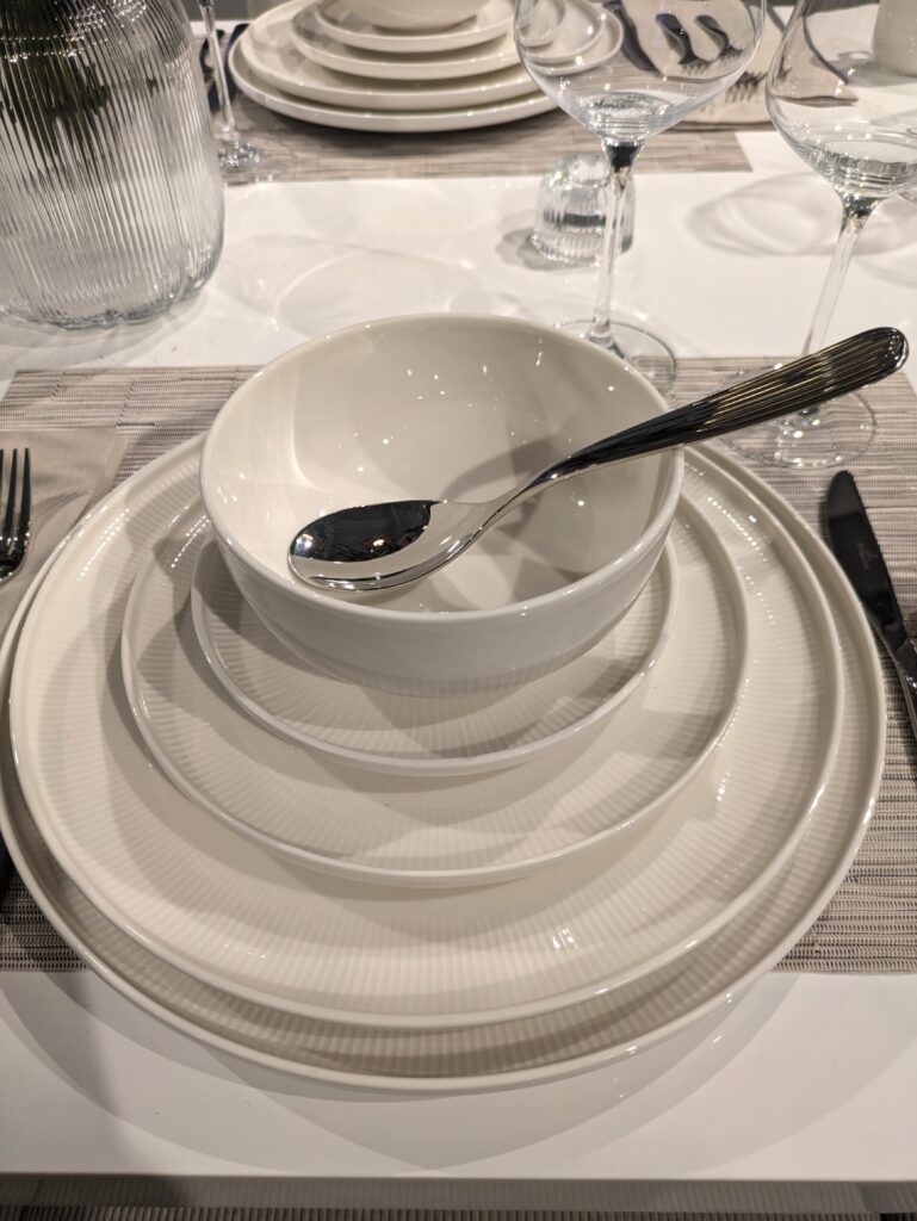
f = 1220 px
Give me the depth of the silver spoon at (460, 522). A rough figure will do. Approximately 37 cm.
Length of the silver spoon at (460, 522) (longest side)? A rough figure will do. 19 cm or so.
